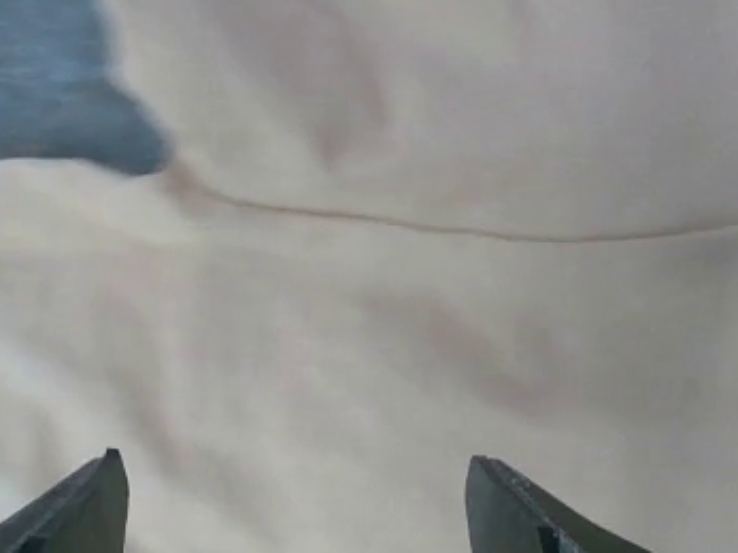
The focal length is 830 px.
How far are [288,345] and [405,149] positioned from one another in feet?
0.190

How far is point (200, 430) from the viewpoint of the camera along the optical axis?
0.224 meters

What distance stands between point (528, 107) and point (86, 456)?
0.154m

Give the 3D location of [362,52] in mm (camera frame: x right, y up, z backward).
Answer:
(-2, 56, -215)

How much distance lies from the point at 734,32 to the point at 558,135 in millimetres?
41

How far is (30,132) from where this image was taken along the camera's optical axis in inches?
9.61

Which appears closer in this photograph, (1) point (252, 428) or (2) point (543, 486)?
(2) point (543, 486)

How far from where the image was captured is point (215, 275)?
8.83 inches

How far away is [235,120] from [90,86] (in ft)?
0.159

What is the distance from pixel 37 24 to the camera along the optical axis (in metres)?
0.245

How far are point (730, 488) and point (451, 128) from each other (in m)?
0.105

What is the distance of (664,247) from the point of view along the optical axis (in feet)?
0.635

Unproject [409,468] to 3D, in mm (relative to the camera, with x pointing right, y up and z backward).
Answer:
(10, -48, -207)

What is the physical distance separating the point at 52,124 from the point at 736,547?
8.33 inches

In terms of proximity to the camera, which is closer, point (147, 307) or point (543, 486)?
point (543, 486)

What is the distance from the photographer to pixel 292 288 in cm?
21.8

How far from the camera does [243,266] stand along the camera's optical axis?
22.2cm

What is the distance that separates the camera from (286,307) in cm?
21.8

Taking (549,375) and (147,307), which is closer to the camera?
(549,375)

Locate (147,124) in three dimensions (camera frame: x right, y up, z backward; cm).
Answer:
(-6.2, 4.2, -23.3)

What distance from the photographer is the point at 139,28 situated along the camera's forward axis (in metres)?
0.234
